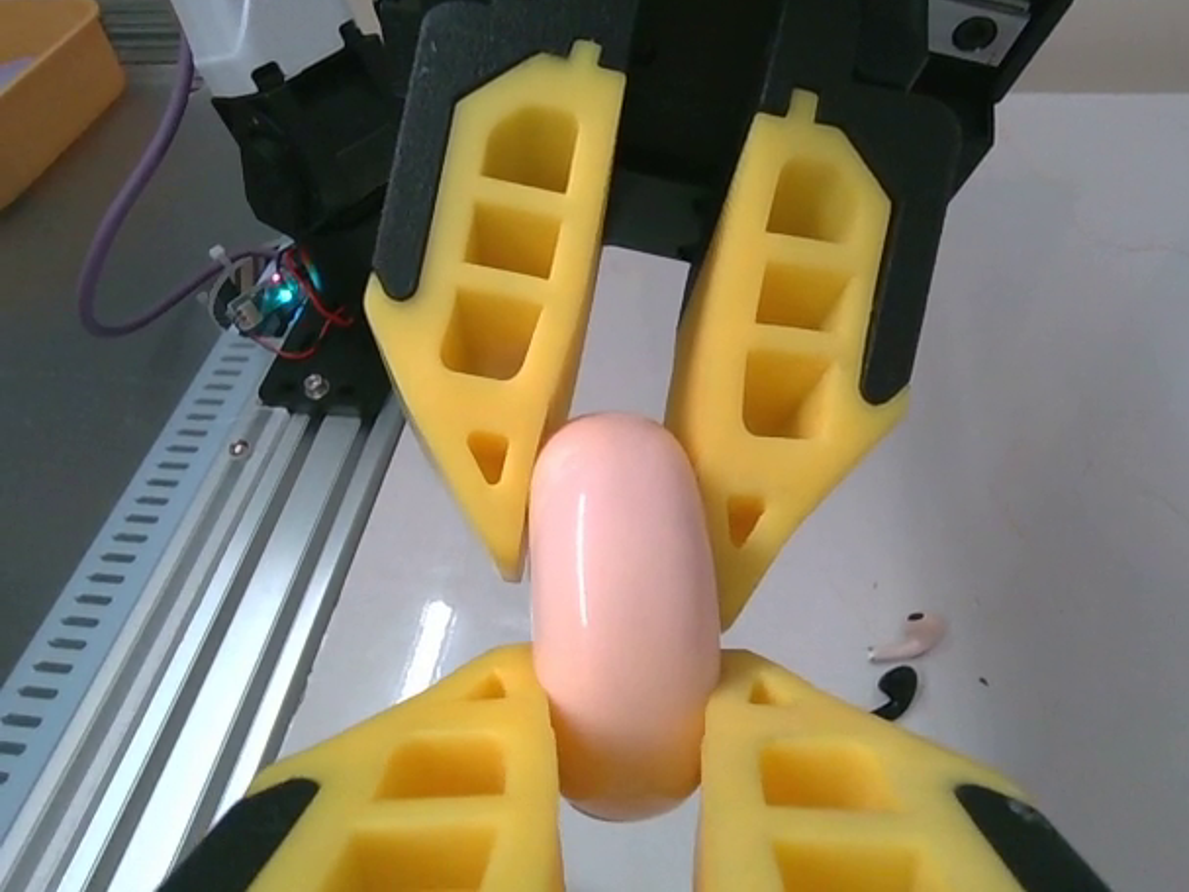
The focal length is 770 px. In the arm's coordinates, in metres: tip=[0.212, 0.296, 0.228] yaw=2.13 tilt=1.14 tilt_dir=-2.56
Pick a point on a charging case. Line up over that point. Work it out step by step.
Charging case: at (618, 618)
Spot straight below the gripper: (633, 697)
Gap right in the picture ≈ -0.001 m
Gap up in the picture ≈ -0.001 m
Picture right, in the arm's axes = (cos(yaw), sin(yaw)) = (cos(2.13), sin(2.13)) = (-0.531, 0.848)
Picture up, in the arm's axes = (-sin(yaw), cos(yaw)) = (-0.848, -0.531)
Move = gap right × picture right + gap up × picture up = -0.001 × (-0.531, 0.848) + (-0.001) × (-0.848, -0.531) = (0.001, 0.000) m
Target = tip + move = (0.212, 0.296) + (0.001, 0.000) = (0.213, 0.296) m
Distance to move = √(0.001² + 0.000²) = 0.001 m
Already lined up (within 0.02 m)? 0.001 < 0.02, so yes
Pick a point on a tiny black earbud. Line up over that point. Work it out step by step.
Tiny black earbud: at (896, 691)
Spot straight below the gripper: (633, 697)
Gap right in the picture ≈ 0.094 m
Gap up in the picture ≈ 0.073 m
Picture right, in the arm's axes = (cos(yaw), sin(yaw)) = (cos(2.13), sin(2.13)) = (-0.531, 0.848)
Picture up, in the arm's axes = (-sin(yaw), cos(yaw)) = (-0.848, -0.531)
Move = gap right × picture right + gap up × picture up = 0.094 × (-0.531, 0.848) + 0.073 × (-0.848, -0.531) = (-0.112, 0.041) m
Target = tip + move = (0.212, 0.296) + (-0.112, 0.041) = (0.100, 0.337) m
Distance to move = √((-0.112)² + 0.041²) = 0.119 m
Already lined up (within 0.02 m)? 0.119 ≥ 0.02, so no
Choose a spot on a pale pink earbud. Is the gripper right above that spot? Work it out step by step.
Pale pink earbud: at (909, 638)
Spot straight below the gripper: (633, 697)
Gap right in the picture ≈ 0.106 m
Gap up in the picture ≈ 0.095 m
Picture right, in the arm's axes = (cos(yaw), sin(yaw)) = (cos(2.13), sin(2.13)) = (-0.531, 0.848)
Picture up, in the arm's axes = (-sin(yaw), cos(yaw)) = (-0.848, -0.531)
Move = gap right × picture right + gap up × picture up = 0.106 × (-0.531, 0.848) + 0.095 × (-0.848, -0.531) = (-0.137, 0.039) m
Target = tip + move = (0.212, 0.296) + (-0.137, 0.039) = (0.075, 0.335) m
Distance to move = √((-0.137)² + 0.039²) = 0.142 m
Lined up (within 0.02 m)? 0.142 ≥ 0.02, so no
